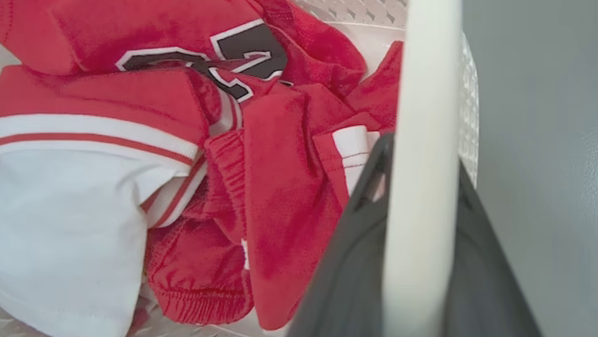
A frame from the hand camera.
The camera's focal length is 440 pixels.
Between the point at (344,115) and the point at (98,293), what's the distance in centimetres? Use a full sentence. Between the point at (344,115) and the point at (98,293), the distance is 15.3 cm.
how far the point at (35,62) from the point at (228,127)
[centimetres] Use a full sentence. The distance of the point at (35,62) from the point at (228,127) is about 10.1 cm.
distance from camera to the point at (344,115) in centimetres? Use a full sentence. The picture puts the point at (344,115) at a depth of 22.7 cm.
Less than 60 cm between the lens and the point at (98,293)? Yes
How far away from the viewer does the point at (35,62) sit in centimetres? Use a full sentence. The z-distance from the camera to the point at (35,62) is 24.7 cm.
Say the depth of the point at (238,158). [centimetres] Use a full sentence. The camera's distance to the point at (238,158) comes out to 22.4 cm.
